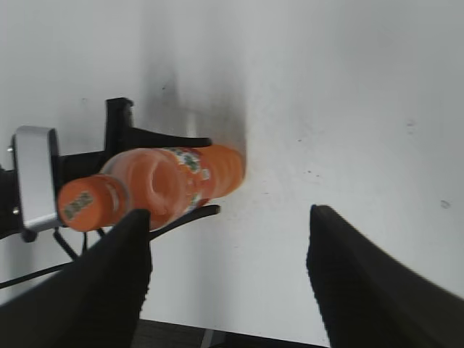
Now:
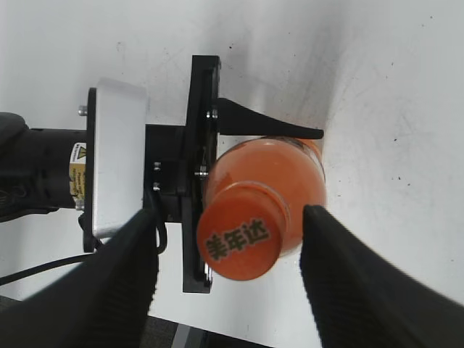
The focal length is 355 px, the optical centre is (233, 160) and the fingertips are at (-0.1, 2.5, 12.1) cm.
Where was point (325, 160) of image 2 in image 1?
[250, 165]
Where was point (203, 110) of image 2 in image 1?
[117, 137]
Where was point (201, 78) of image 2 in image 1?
[115, 115]
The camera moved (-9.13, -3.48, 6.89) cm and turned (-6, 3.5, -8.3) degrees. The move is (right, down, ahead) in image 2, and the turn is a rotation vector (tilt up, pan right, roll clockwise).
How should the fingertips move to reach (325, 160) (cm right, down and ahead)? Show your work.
In image 1: (250, 165)
Lens distortion: small
Corrected for the turn = (250, 165) rotated by (6, -3.5, 8.3) degrees = (230, 129)
Disparity in x = 230 - 325 = -95 px
Pixels from centre = 230 - 233 = -3 px
Depth = (focal length * move right - pixels from centre * move ahead) / disparity = (355 * (-9.13) - (-3) * 6.89) / (-95) = (-3241.15 - (-20.67)) / (-95) = -3220.48 / (-95) = 33.9 cm
Right of the camera = (x - centre x) * depth / focal length = (325 - 233) * 33.9 / 355 = 8.8 cm
Down from the camera = (y - centre y) * depth / focal length = (160 - 160) * 33.9 / 355 = 0.0 cm
Offset = (right, down, depth) - fingertips = (8.8, 0.0, 33.9) - (-0.1, 2.5, 12.1) = (8.9, -2.5, 21.8) cm
Is that point where the fingertips would close? no
